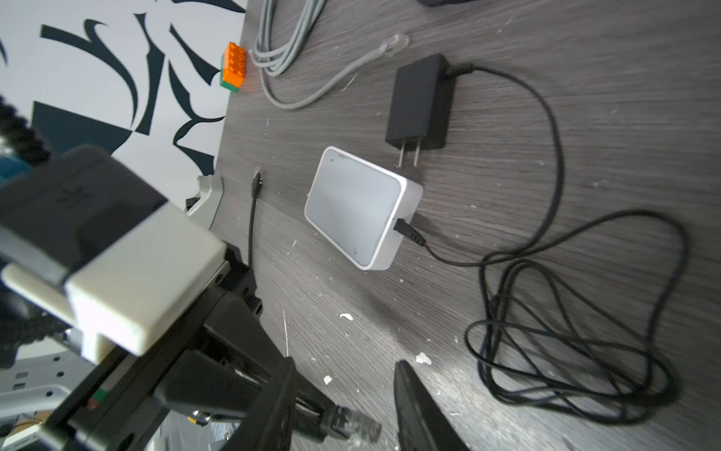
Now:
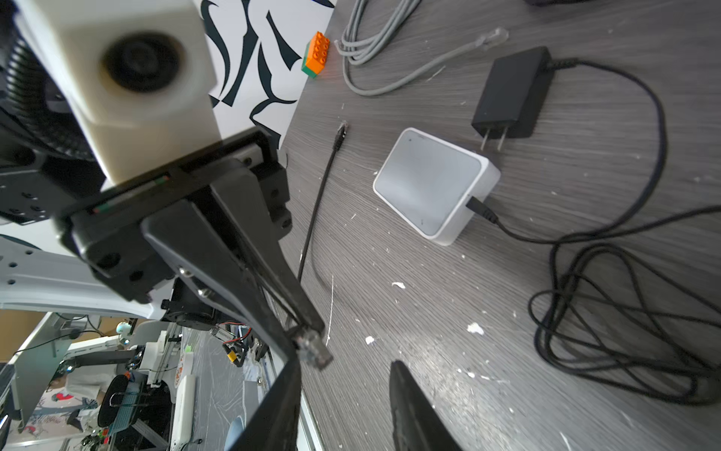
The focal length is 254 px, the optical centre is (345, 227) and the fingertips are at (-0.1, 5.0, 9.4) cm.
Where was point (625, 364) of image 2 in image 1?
[564, 394]
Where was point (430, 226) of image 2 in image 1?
[363, 256]
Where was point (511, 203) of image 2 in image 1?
[436, 220]
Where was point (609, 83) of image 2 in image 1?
[505, 87]
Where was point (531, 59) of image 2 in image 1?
[430, 67]
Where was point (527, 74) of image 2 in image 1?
[429, 84]
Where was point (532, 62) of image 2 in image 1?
[432, 71]
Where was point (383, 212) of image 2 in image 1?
[321, 238]
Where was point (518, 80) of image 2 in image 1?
[421, 91]
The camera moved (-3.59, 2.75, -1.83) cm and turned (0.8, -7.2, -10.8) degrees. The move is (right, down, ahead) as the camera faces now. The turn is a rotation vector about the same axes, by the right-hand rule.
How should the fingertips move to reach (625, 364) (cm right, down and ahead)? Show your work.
Same point in image 1: (564, 394)
Lens distortion: small
With the camera's turn undone = (564, 394) rotated by (-0.8, 7.2, 10.8) degrees = (587, 467)
Shift in y = 467 - 364 = 103 px
Pixels from centre = 467 - 227 = 240 px
Depth = (focal length * move down - pixels from centre * move ahead) / shift = (254 * 2.75 - 240 * (-1.83)) / 103 = (698.5 - (-439.2)) / 103 = 1137.7 / 103 = 11.0 cm
Right of the camera ~ 12.3 cm
Down from the camera ~ 5.5 cm
Offset = (right, down, depth) - fingertips = (12.3, 5.5, 11.0) - (-0.1, 5.0, 9.4) = (12.4, 0.5, 1.6) cm
Between the fingers? no
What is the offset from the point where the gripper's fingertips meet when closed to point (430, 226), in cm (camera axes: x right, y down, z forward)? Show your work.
Same point in image 1: (363, 256)
Lens distortion: small
With the camera's turn undone = (363, 256) rotated by (-0.8, 7.2, 10.8) degrees = (389, 266)
Shift in x = 389 - 430 = -41 px
Pixels from centre = 389 - 345 = 44 px
Depth = (focal length * move right - pixels from centre * move ahead) / shift = (254 * (-3.59) - 44 * (-1.83)) / (-41) = (-911.86 - (-80.52)) / (-41) = -831.34 / (-41) = 20.3 cm
Right of the camera = (x - centre x) * depth / focal length = (430 - 345) * 20.3 / 254 = 6.8 cm
Down from the camera = (y - centre y) * depth / focal length = (226 - 227) * 20.3 / 254 = -0.1 cm
Offset = (right, down, depth) - fingertips = (6.8, -0.1, 20.3) - (-0.1, 5.0, 9.4) = (6.9, -5.1, 10.9) cm
Between the fingers? no
